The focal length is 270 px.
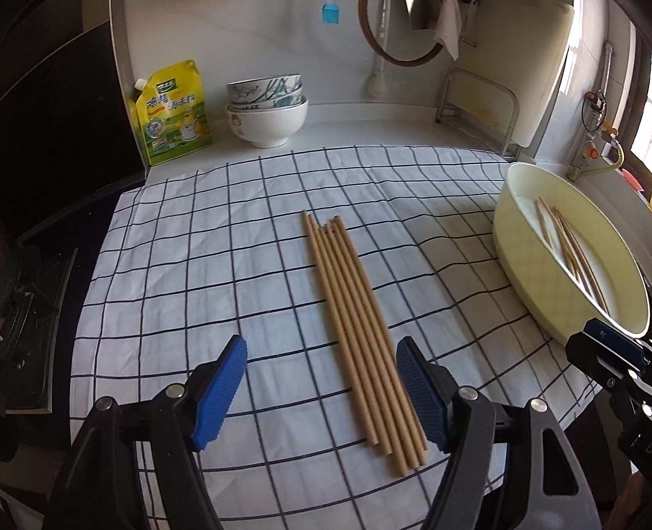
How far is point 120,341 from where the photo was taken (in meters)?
0.172

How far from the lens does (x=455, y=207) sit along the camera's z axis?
317mm

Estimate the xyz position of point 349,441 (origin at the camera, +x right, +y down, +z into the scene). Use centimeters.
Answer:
(1.6, 11.7, 14.6)

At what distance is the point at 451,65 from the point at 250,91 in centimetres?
49.8

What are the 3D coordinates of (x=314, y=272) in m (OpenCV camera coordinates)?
(-0.011, 0.006, 0.237)

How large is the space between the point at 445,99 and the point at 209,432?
729mm

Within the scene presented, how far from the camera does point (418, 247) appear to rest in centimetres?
26.4

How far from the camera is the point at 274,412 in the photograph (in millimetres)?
157

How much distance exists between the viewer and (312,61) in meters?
0.390

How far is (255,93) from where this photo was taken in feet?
0.980

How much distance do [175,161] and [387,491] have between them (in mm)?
515

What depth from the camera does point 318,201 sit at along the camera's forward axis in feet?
0.991

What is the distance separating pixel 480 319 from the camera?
20.3cm

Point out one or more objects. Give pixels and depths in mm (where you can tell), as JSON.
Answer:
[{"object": "white board", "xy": [534, 69]}, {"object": "metal rack", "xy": [478, 104], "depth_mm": 431}, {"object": "checked cloth", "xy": [237, 250], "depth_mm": 249}, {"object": "yellow-green pouch", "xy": [172, 112], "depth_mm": 342}]

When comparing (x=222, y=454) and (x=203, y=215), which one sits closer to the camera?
(x=222, y=454)

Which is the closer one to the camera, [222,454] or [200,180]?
[222,454]

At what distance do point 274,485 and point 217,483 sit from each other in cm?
3.8

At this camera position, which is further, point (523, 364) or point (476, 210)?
point (476, 210)
